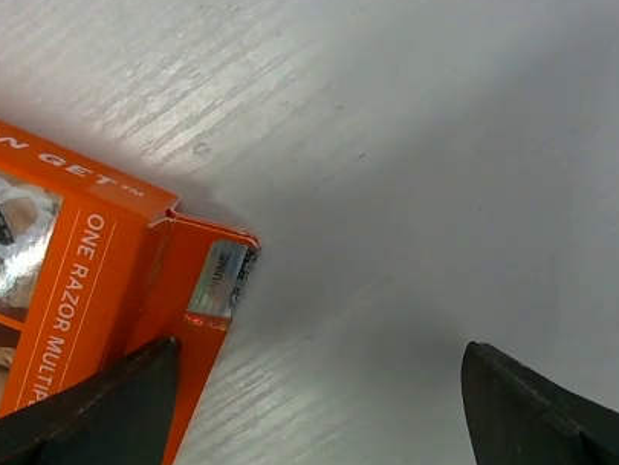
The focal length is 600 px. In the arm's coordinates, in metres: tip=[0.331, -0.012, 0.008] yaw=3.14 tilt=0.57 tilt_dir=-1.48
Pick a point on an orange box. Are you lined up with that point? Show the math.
Orange box: pixel (5, 263)
Going straight down, the gripper lands at: (308, 338)
Offset right in the image ≈ -0.062 m
Offset up in the image ≈ 0.026 m
Image right, in the arm's axes = (cos(yaw), sin(yaw)) = (cos(3.14), sin(3.14)) = (-1.000, 0.002)
Image up, in the arm's axes = (-sin(yaw), cos(yaw)) = (-0.002, -1.000)
Move = offset right × image right + offset up × image up = -0.062 × (-1.000, 0.002) + 0.026 × (-0.002, -1.000) = (0.062, -0.026) m
Goal = tip + move = (0.331, -0.012) + (0.062, -0.026) = (0.393, -0.038) m
Length of the move = √(0.062² + (-0.026)²) = 0.067 m
Lined up (within 0.02 m)? 0.067 ≥ 0.02, so no
